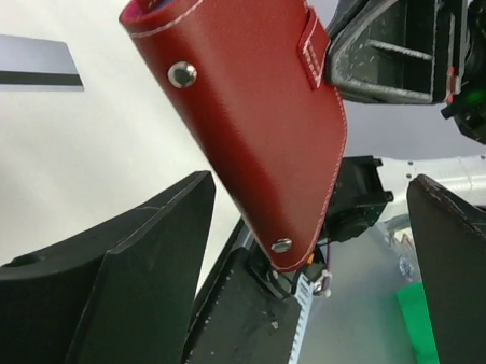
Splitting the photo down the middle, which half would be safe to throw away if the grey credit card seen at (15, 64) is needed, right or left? right
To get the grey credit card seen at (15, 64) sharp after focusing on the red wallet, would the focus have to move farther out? yes
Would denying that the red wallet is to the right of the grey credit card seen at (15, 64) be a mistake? yes
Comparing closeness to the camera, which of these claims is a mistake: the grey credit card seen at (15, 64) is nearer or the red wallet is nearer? the grey credit card is nearer
